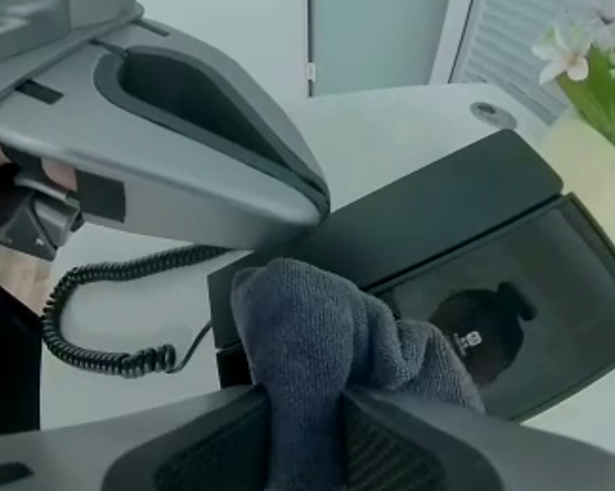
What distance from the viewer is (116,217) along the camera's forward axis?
7.4cm

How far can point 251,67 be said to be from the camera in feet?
3.959

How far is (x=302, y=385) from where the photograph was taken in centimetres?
9.7

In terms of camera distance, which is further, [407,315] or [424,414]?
[407,315]

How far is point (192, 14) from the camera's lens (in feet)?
3.126

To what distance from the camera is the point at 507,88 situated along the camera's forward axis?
0.386 meters

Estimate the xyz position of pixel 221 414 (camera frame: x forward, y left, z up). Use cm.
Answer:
(7.7, 2.6, -5.1)

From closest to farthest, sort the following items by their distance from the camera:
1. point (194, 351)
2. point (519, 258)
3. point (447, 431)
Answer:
point (447, 431) → point (519, 258) → point (194, 351)

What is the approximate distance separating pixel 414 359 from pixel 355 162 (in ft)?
0.652

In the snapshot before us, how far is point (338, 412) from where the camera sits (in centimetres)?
9.7

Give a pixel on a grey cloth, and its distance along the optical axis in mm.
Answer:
(298, 325), 101 mm

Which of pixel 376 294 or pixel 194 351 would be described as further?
pixel 194 351

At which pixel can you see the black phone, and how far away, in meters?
(492, 258), 0.107 meters

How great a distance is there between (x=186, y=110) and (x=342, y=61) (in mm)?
1403

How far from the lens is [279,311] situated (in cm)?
10.4

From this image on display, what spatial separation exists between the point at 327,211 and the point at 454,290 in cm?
6.3

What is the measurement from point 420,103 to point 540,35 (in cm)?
24.2

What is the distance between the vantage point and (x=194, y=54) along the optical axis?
0.093 metres

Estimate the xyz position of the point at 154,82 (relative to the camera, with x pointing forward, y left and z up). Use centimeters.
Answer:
(9.0, 5.7, 6.1)
